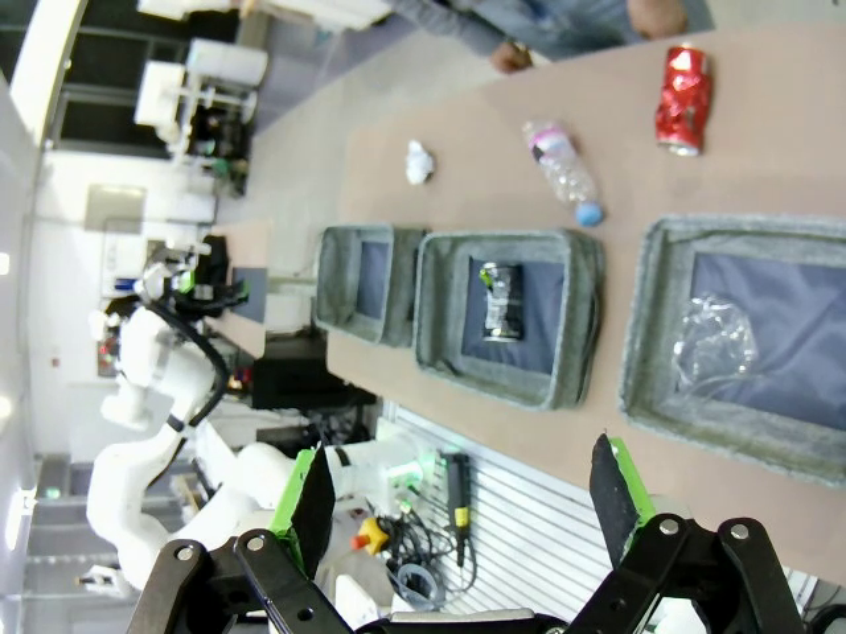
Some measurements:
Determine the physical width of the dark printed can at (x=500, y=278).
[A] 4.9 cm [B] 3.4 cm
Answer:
[A]
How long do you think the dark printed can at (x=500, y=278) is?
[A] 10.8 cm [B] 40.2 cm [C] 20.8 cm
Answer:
[A]
